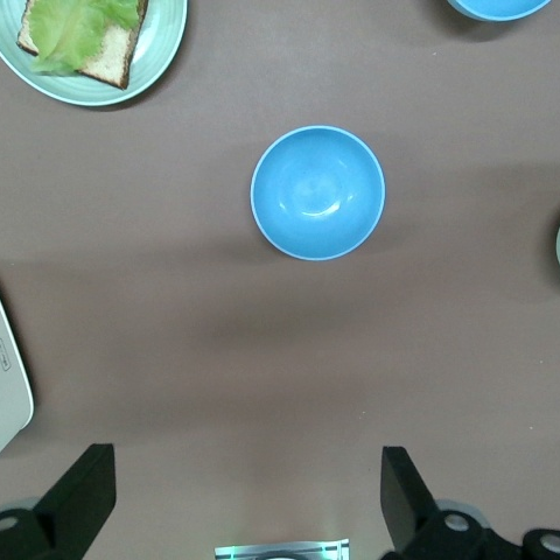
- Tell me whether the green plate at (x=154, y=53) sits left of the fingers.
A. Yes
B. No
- A. Yes
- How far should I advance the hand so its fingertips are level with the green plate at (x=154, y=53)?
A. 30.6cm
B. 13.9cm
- A. 30.6cm
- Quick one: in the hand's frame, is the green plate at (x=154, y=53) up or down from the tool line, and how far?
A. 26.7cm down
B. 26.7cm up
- B. 26.7cm up
